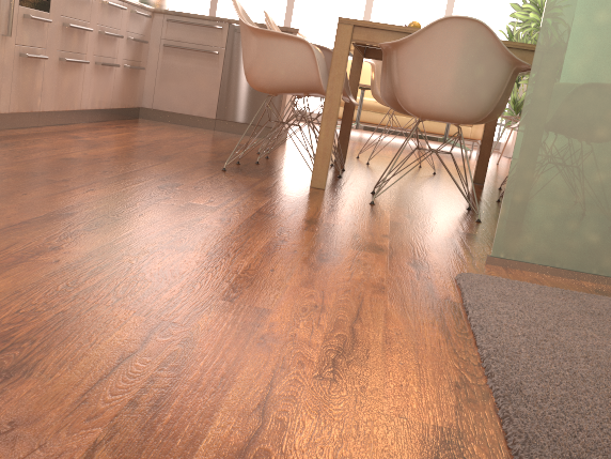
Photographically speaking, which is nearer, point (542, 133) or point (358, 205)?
point (542, 133)

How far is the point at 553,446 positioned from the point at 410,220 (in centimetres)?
259

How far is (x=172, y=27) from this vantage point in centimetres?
778

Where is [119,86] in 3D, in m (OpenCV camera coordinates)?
(-1.41, -1.08, 7.13)

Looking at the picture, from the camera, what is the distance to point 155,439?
4.06 ft

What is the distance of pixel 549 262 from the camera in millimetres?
3183

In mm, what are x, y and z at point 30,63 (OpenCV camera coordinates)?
(-1558, -940, 5305)

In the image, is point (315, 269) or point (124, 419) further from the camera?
point (315, 269)

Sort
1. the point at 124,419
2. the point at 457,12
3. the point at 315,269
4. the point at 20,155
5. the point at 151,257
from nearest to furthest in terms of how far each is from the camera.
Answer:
the point at 124,419, the point at 151,257, the point at 315,269, the point at 20,155, the point at 457,12

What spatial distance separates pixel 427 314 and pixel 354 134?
892 cm

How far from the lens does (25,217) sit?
2652 millimetres

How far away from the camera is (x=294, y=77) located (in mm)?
4734

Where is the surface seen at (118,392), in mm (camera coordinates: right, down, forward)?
(-282, 244, 1389)

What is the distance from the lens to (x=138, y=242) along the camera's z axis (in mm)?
2570

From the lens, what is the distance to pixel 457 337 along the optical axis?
82.8 inches

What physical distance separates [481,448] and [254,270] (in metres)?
1.13

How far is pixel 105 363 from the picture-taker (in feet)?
4.96

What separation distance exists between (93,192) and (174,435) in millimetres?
2215

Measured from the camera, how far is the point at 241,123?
784cm

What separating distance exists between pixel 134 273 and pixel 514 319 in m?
0.91

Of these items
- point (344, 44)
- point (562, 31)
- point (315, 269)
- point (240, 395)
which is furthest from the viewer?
point (344, 44)

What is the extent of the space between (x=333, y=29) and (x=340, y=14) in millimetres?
204

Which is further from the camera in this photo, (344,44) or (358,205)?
(344,44)
